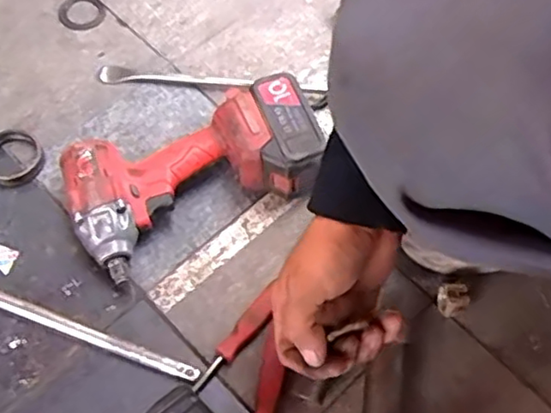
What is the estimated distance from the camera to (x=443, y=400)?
0.585m

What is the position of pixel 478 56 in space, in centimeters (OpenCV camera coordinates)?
(6.0, -4.4, 19.4)

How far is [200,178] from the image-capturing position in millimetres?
687

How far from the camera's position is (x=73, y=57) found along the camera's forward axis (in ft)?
2.495

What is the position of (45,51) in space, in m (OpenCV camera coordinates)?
(-0.265, -0.178, 0.762)

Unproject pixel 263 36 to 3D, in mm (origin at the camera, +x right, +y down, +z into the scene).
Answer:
(-14, -204, 792)

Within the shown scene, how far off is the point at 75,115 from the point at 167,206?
17.8 centimetres

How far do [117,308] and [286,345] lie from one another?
0.220 meters

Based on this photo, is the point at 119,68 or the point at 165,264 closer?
the point at 165,264

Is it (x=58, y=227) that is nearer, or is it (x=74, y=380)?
(x=74, y=380)

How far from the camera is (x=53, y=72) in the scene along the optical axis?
2.455 feet

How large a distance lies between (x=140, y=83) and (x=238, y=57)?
11.8cm

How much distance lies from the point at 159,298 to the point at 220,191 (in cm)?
13.2

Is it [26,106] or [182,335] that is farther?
[26,106]

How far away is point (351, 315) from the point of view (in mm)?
490

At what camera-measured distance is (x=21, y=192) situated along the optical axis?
0.674 metres

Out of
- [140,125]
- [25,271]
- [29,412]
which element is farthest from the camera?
[140,125]

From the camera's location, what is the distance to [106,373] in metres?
0.585

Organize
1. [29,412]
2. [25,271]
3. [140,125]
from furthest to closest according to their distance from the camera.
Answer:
[140,125], [25,271], [29,412]

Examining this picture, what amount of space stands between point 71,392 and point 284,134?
1.017ft

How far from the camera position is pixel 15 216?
65.9 cm

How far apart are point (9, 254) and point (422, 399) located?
0.423 meters

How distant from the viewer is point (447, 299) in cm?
60.8
